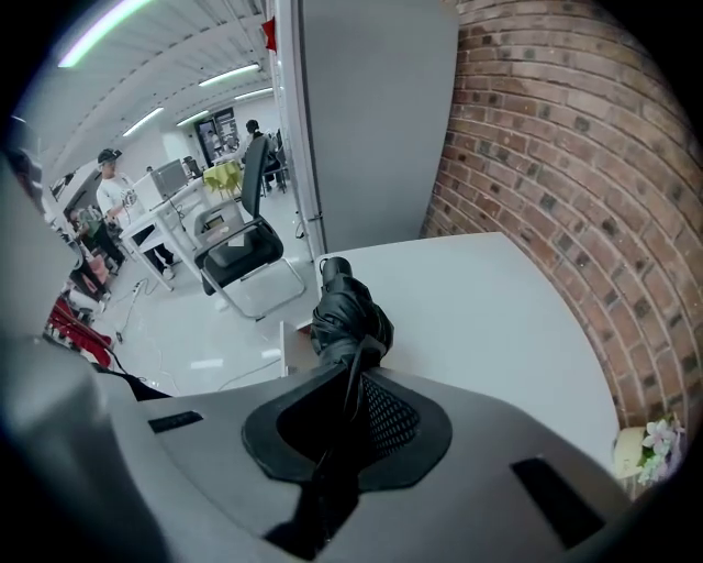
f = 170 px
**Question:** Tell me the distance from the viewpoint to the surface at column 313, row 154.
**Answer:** The camera is 41.9 centimetres from the surface at column 313, row 154.

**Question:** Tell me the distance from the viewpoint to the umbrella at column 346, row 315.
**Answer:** The camera is 10.6 centimetres from the umbrella at column 346, row 315.

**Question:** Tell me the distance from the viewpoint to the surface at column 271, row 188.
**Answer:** The camera is 266.3 centimetres from the surface at column 271, row 188.

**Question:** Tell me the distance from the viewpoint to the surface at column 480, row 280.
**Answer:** The camera is 31.3 centimetres from the surface at column 480, row 280.

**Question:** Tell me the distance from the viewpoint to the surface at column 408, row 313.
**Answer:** The camera is 27.2 centimetres from the surface at column 408, row 313.

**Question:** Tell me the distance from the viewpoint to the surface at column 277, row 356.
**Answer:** The camera is 92.5 centimetres from the surface at column 277, row 356.

